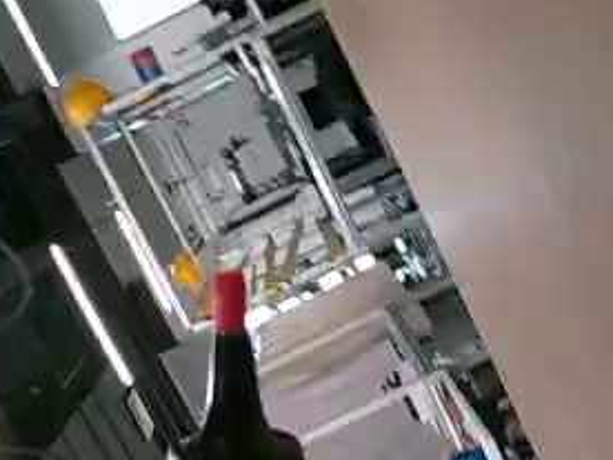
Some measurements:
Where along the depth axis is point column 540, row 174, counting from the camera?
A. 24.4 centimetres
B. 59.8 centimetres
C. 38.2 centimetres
B
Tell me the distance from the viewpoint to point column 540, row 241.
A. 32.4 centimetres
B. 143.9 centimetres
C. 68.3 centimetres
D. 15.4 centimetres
C
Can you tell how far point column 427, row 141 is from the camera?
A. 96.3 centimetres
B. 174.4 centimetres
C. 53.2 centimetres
A
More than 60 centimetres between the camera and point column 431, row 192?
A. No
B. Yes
B
